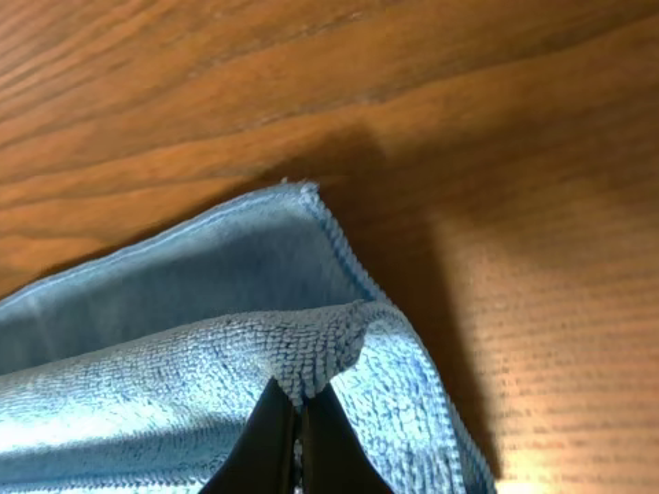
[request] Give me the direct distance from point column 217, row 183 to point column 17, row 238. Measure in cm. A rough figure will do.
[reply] ~12 centimetres.
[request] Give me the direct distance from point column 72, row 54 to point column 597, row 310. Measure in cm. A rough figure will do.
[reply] ~21 centimetres.
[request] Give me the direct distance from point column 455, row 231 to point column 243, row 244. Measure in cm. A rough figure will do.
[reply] ~7 centimetres.
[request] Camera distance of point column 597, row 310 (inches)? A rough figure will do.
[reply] ~5 inches.
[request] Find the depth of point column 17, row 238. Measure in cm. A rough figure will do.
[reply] ~21 centimetres.
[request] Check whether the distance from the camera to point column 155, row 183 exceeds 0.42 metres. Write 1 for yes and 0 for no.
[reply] 0
